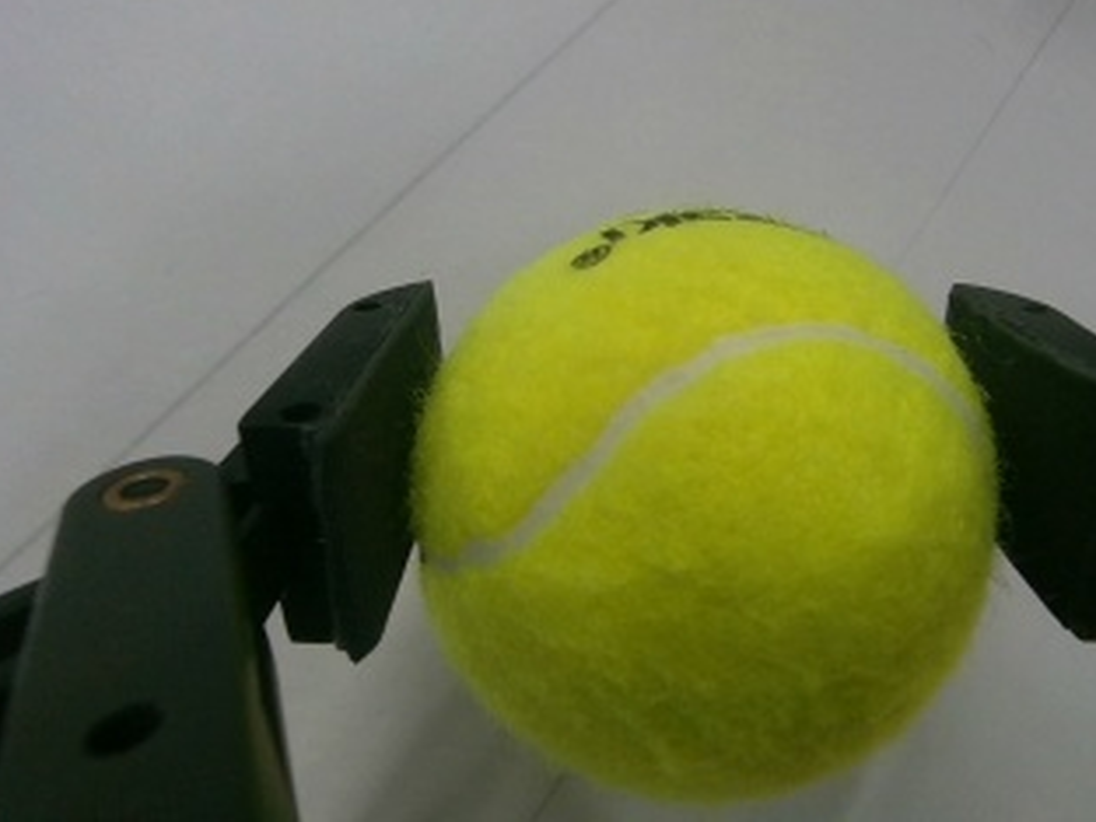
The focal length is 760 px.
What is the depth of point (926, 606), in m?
0.074
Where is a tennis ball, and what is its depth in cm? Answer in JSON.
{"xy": [705, 463], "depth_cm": 6.9}
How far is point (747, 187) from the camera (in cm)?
17.0
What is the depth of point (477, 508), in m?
0.078
